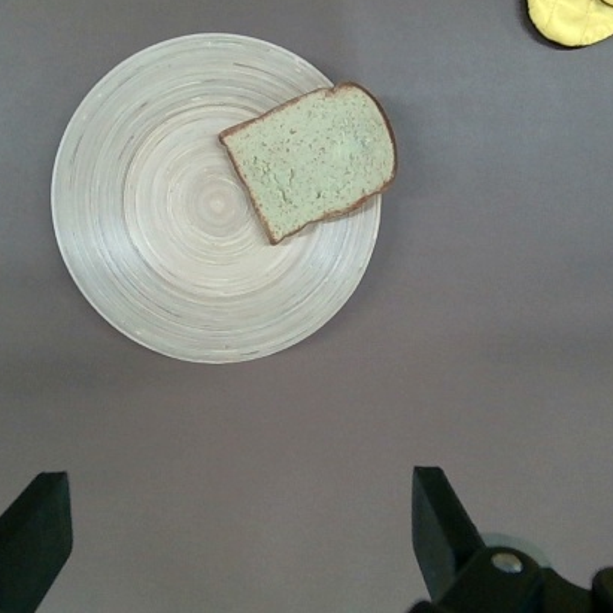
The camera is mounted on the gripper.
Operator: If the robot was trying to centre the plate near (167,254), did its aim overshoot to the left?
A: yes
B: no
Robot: B
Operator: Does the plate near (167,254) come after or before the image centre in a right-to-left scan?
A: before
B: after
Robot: B
